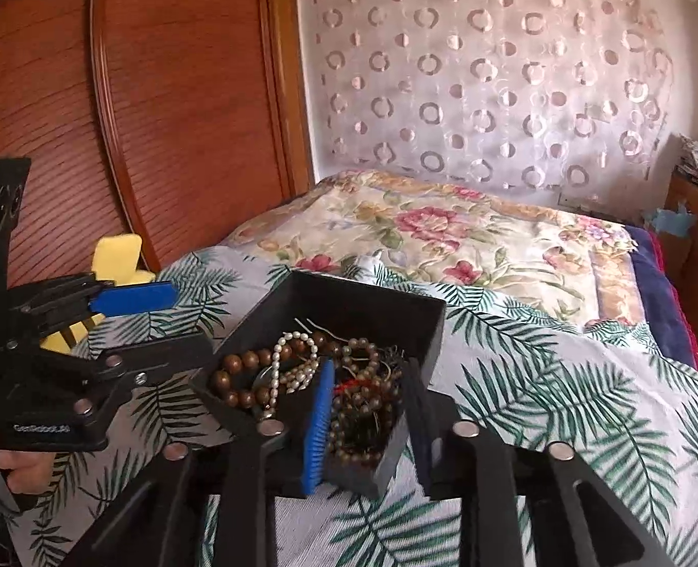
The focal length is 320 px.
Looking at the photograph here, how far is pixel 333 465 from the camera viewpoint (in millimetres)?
133

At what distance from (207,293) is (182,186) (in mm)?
729

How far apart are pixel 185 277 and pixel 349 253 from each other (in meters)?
0.577

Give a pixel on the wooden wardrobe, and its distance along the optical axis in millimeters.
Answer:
[163, 97], 710 millimeters

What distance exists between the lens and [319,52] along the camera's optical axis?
1743mm

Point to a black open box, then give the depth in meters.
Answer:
(359,298), 0.234 meters

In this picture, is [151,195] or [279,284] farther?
[151,195]

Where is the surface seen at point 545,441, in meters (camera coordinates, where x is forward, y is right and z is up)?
(0.161, 0.129, -0.105)

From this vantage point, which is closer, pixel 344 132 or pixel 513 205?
pixel 513 205

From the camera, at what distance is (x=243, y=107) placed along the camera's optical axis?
1004 mm

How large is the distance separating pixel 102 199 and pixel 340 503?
0.932 metres

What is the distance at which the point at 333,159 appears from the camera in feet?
7.219

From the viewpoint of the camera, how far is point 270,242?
912 millimetres

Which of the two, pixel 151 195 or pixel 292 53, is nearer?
pixel 151 195

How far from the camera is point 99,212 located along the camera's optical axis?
0.669 meters

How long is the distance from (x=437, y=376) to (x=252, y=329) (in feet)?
0.457

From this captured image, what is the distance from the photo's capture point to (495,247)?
883 millimetres

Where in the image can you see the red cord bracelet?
(349, 384)

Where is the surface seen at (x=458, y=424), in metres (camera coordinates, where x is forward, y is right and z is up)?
(0.076, 0.029, -0.038)

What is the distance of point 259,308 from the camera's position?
22.6cm

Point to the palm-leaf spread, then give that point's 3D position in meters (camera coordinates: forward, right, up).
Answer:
[549,379], at (0.200, 0.153, -0.074)
